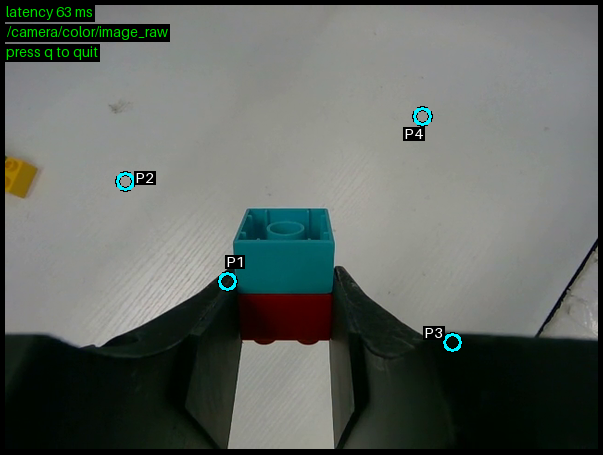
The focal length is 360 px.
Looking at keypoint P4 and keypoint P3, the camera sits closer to keypoint P3.
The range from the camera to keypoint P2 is 33.9 cm.
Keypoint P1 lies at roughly 12.4 cm from the camera.
